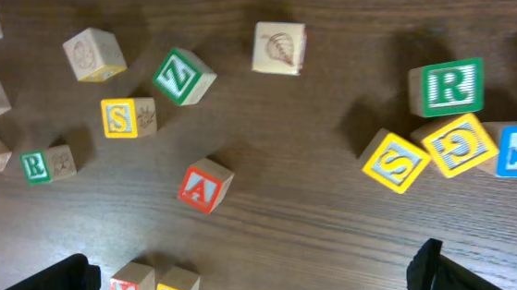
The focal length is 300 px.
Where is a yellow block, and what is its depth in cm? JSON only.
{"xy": [460, 146], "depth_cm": 17.9}
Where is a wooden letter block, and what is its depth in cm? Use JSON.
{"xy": [281, 36], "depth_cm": 19.3}
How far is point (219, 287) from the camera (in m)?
0.287
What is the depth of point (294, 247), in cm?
25.7
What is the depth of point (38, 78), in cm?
28.9
